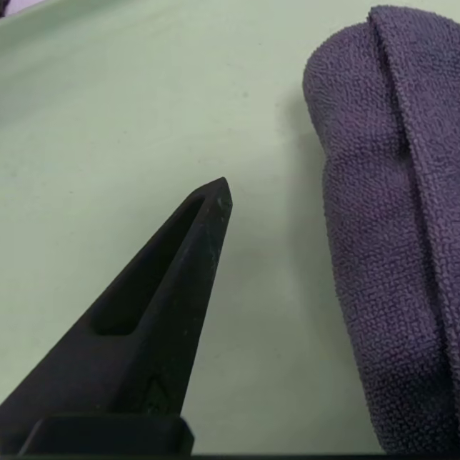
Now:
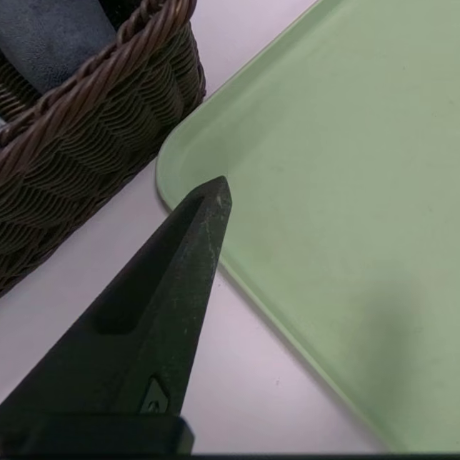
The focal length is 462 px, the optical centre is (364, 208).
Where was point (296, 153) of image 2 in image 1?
[50, 161]
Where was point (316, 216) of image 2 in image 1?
[20, 266]
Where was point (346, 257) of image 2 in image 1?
[17, 346]
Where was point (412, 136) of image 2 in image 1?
hidden
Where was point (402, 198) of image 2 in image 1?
hidden
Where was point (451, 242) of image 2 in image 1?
hidden
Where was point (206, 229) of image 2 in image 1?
on the gripper
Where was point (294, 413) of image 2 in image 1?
out of view
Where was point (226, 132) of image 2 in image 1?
out of view
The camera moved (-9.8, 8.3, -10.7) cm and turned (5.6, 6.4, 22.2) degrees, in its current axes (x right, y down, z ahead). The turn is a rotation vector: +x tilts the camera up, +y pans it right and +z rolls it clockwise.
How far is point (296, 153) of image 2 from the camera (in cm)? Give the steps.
In image 1: (50, 161)
Lens distortion: small
With the camera's turn undone = (50, 161) rotated by (-5.6, -6.4, -22.2) degrees = (-19, 347)
Shift in x = -19 - 296 = -315 px
Pixels from centre = -19 - 364 = -383 px
Depth = (focal length * move right - pixels from centre * move ahead) / shift = (462 * (-9.8) - (-383) * (-10.7)) / (-315) = (-4527.6 - 4098.1) / (-315) = -8625.7 / (-315) = 27.4 cm
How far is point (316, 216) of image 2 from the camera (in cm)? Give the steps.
In image 1: (20, 266)
Lens distortion: too large to triangulate
Depth ~ 25.7 cm
